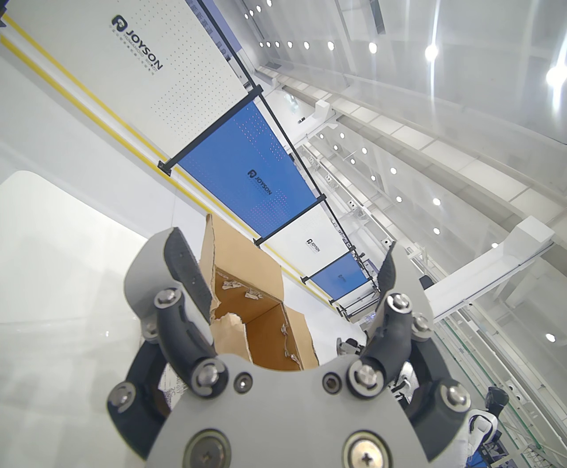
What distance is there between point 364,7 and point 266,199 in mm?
9068

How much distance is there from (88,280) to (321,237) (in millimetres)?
3093

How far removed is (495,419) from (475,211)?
7424 millimetres

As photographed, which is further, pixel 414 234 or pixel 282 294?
pixel 414 234

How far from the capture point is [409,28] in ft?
20.756

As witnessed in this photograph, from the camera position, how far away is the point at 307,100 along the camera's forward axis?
1021.7cm

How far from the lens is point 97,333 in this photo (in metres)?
0.320

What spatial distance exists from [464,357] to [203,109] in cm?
1087.1

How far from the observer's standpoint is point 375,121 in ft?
29.479

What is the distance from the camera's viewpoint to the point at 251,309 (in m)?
0.594

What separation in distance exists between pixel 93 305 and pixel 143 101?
1.963 m

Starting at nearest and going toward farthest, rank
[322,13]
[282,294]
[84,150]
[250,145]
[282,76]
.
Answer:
[282,294], [84,150], [250,145], [322,13], [282,76]

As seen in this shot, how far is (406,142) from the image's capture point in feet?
26.359

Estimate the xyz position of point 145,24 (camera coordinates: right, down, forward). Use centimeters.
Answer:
(-100.5, -146.5, 134.3)

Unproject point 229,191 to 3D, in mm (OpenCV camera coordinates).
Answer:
(-673, -476, 2380)

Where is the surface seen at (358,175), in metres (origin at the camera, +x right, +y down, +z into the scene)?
(3.327, -2.801, 10.113)

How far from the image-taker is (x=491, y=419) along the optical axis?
170.5cm

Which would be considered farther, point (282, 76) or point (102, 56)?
point (282, 76)

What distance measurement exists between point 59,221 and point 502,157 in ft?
31.795

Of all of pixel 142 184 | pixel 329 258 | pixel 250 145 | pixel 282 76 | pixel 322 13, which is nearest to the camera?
pixel 142 184

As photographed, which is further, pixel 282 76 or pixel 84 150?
pixel 282 76

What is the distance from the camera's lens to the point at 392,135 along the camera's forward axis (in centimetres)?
840.2

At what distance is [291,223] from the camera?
296.4 cm
